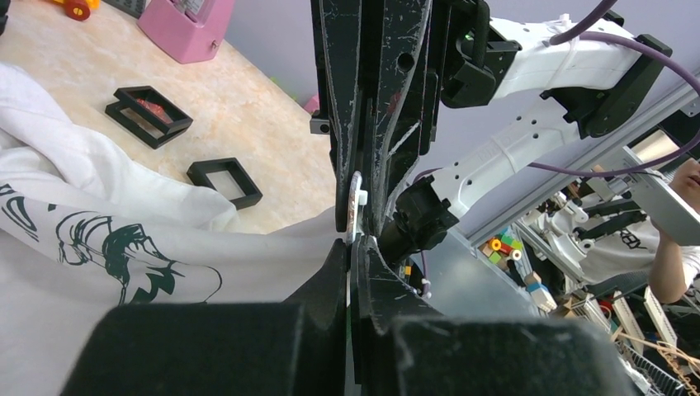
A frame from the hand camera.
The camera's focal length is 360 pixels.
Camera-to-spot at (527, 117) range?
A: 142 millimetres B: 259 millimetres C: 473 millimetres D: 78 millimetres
C
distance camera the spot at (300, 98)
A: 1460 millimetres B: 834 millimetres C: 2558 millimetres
B
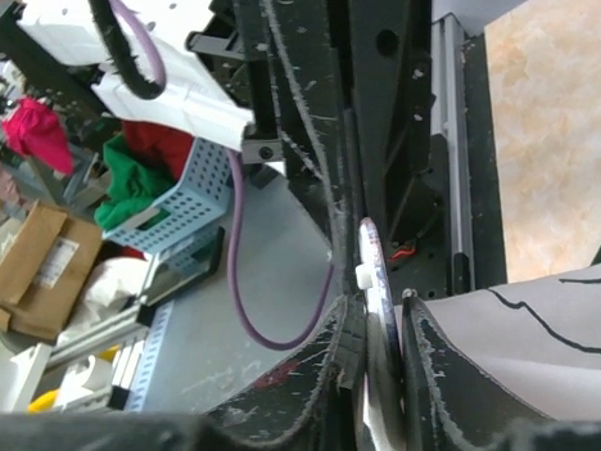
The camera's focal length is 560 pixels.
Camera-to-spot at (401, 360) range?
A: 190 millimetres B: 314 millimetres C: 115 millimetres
C
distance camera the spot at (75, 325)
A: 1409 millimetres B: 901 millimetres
A
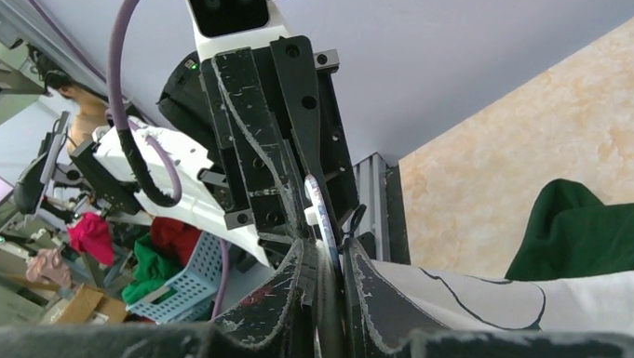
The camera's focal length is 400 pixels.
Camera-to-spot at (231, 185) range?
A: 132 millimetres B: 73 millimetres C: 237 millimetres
C
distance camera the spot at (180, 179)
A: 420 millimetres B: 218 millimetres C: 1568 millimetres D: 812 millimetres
A
